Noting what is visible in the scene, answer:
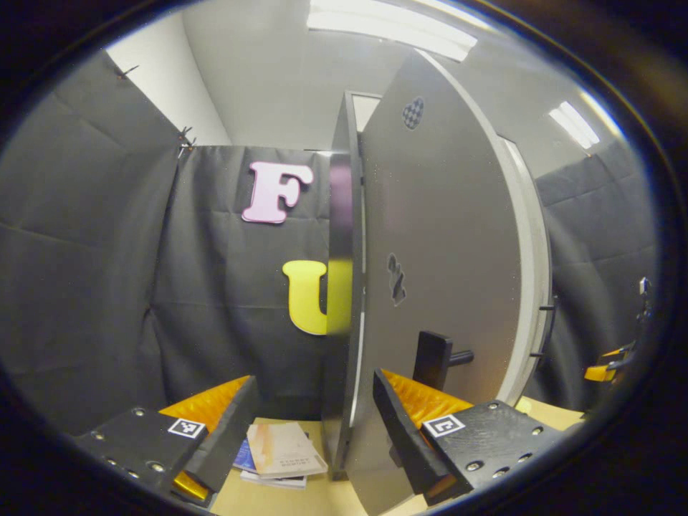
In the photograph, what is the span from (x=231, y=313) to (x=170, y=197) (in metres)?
0.65

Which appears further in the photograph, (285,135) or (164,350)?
(285,135)

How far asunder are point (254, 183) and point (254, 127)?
69.42 inches

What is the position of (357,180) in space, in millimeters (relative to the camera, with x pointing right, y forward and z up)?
(30, 408, 165)

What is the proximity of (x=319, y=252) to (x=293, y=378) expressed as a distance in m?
0.59

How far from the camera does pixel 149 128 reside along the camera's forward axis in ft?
1.87

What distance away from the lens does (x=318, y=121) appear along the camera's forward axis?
2.04 metres

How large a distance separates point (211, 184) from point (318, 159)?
0.54 meters

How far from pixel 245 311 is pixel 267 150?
86.7cm

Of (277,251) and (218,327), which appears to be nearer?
(218,327)

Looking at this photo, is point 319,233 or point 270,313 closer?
point 270,313

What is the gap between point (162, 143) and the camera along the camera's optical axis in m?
0.69

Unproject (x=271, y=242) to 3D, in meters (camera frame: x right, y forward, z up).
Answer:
(-0.291, 0.886, 0.072)

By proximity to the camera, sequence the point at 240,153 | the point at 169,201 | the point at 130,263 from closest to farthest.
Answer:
1. the point at 130,263
2. the point at 169,201
3. the point at 240,153

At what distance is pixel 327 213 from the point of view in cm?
99.2

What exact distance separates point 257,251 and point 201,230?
259 millimetres

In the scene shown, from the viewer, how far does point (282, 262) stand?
0.88m

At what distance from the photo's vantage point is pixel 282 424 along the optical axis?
58.2 cm

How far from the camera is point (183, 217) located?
77.1 cm

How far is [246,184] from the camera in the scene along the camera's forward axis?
90.8 centimetres

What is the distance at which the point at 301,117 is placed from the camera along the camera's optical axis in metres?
1.96

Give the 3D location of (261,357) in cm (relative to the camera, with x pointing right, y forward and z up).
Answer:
(-30.1, 74.9, -42.9)

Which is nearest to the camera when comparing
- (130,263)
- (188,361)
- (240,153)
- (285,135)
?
(130,263)
